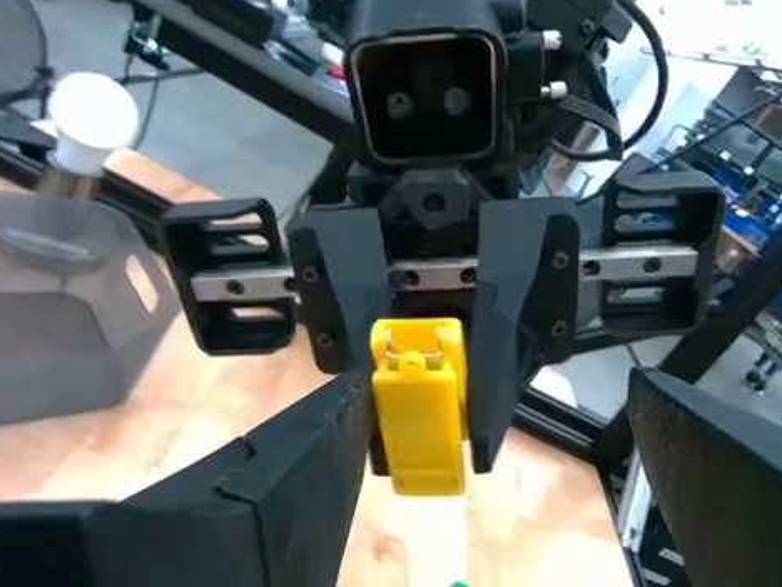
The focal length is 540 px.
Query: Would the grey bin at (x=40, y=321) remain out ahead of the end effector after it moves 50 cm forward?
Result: no
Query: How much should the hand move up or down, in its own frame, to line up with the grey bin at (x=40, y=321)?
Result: down by 9.7 cm
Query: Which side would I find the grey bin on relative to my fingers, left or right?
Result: left
